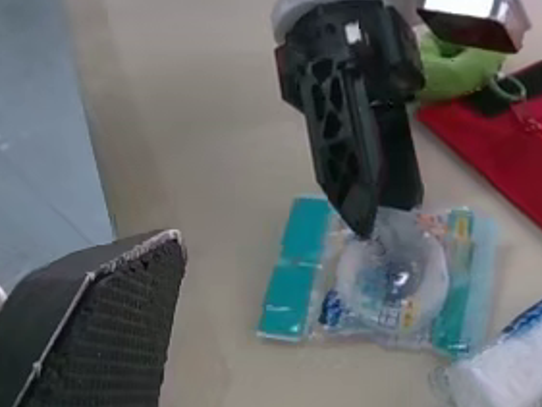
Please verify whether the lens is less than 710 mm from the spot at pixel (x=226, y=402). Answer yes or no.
Yes.
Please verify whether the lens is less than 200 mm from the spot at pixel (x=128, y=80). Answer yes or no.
No.
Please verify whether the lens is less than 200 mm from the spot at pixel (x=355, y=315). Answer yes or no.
No.
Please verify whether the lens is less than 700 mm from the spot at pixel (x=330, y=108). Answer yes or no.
Yes.
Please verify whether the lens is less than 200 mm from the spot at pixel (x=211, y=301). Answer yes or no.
No.
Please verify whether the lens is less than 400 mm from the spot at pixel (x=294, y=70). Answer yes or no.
Yes.
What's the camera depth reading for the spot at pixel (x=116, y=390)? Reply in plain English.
Close to 80 mm.
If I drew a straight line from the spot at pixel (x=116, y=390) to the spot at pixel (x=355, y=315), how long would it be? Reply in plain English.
It's about 254 mm.
